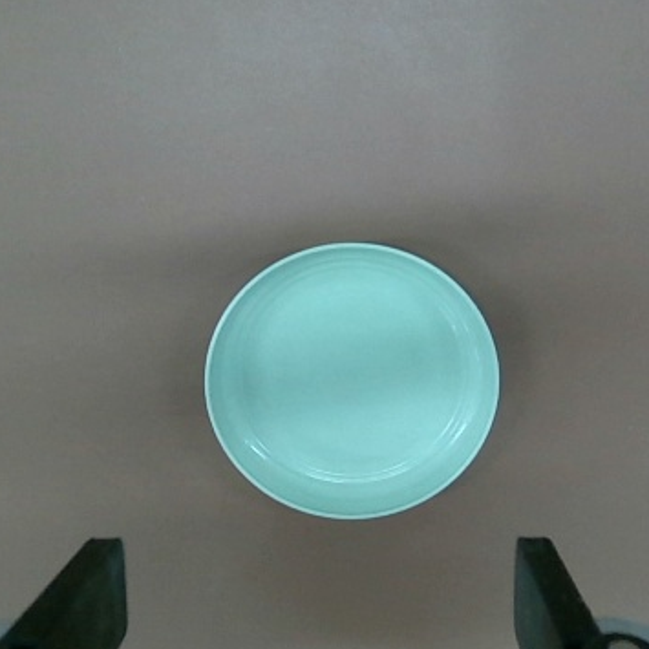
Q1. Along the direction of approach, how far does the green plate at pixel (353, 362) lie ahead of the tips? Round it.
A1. around 33 cm

